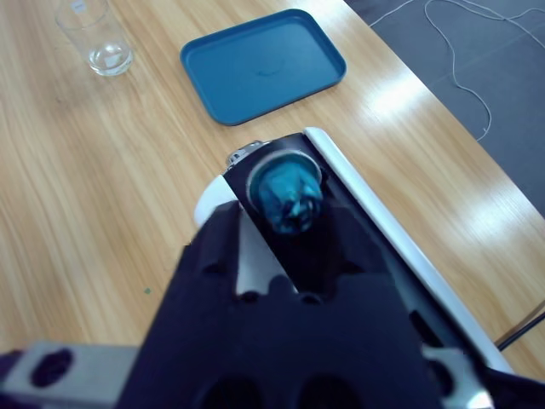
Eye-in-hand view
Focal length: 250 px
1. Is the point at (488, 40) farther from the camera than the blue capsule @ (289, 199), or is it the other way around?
Looks like the point at (488, 40).
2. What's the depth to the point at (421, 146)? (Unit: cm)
Roughly 38.9 cm.
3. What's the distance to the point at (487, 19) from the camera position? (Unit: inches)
Depth: 63.2 in.
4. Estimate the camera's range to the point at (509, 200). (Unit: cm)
Close to 37.3 cm.
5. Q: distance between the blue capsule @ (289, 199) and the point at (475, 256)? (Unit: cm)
About 36.2 cm.
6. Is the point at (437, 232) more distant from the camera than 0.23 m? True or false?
true
